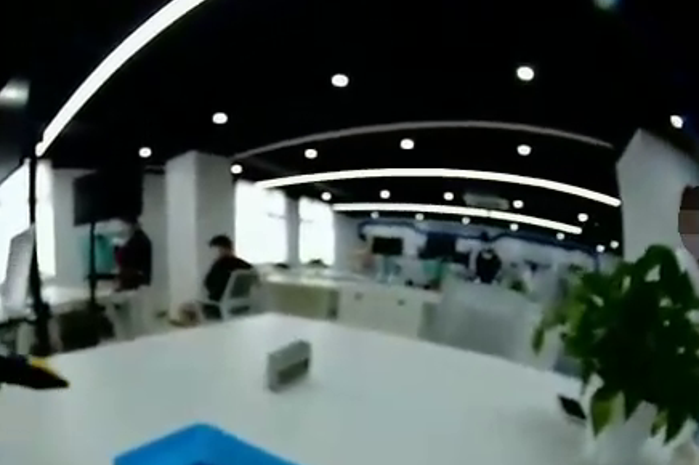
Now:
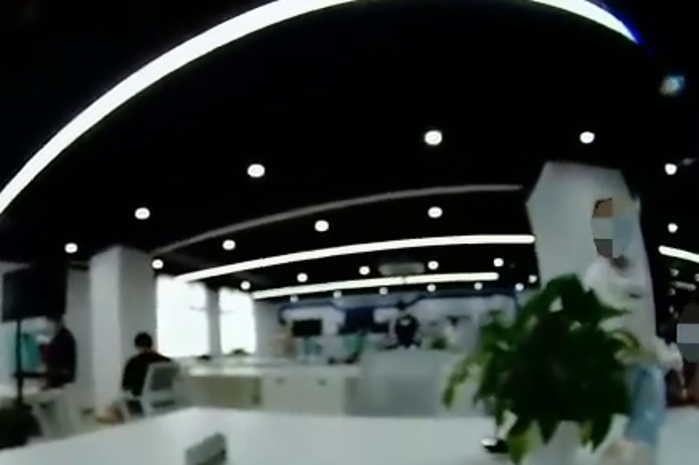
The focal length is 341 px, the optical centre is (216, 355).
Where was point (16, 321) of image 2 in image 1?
[90, 224]
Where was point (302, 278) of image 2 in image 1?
[384, 194]
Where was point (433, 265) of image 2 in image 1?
[518, 204]
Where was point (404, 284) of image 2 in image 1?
[488, 218]
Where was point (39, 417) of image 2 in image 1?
[112, 318]
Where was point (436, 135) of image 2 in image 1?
[529, 71]
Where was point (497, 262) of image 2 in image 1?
[582, 217]
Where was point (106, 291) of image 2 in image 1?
[183, 195]
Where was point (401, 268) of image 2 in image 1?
[486, 201]
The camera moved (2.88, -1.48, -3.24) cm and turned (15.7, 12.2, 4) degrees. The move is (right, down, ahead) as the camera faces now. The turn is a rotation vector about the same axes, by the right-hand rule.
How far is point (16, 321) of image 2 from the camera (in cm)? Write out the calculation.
In image 1: (90, 224)
Lens distortion: too large to triangulate
Estimated depth ≈ 183.6 cm
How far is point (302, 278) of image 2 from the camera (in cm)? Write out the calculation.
In image 1: (384, 194)
Lens distortion: too large to triangulate
Estimated depth ≈ 527.8 cm
